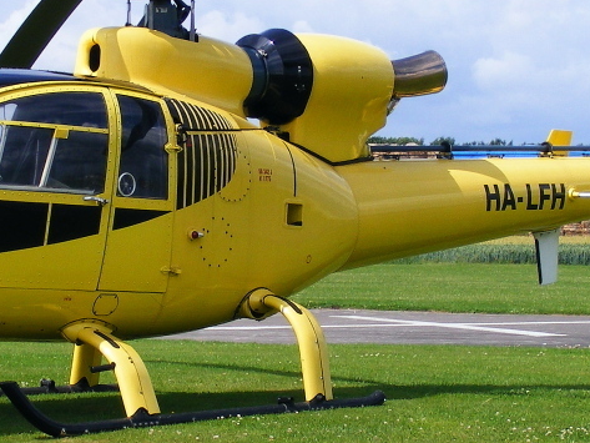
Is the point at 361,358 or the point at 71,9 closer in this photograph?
the point at 71,9

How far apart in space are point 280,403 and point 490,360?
6684 mm

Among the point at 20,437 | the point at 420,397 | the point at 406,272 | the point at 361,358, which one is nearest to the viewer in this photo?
the point at 20,437

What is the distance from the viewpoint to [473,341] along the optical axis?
75.3ft

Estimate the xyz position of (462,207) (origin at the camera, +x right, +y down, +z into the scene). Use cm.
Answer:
(189, -16, 1555)

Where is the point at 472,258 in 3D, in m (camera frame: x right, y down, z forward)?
(8.03, 1.69, 62.49)

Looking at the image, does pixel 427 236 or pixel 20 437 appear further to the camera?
pixel 427 236

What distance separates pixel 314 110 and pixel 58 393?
13.5 ft

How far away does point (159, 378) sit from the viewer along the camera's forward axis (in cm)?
1616

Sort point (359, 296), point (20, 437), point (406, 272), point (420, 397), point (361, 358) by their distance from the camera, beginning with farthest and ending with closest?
1. point (406, 272)
2. point (359, 296)
3. point (361, 358)
4. point (420, 397)
5. point (20, 437)

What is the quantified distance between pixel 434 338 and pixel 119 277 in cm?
1202

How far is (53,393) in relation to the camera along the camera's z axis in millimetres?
14740

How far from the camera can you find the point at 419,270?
169 ft

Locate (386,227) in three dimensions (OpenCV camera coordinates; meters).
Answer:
(0.99, 0.07, 14.96)

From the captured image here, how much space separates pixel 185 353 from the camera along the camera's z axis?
19860 millimetres

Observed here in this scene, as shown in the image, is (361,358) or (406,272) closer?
(361,358)

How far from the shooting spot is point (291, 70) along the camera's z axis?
555 inches

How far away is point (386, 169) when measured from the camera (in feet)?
49.9

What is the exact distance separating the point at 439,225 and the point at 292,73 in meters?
2.63

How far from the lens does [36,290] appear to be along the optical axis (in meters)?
11.6

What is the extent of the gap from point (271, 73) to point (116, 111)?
2.57 meters

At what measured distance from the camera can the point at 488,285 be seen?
4088 centimetres

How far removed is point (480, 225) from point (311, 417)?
13.8 ft
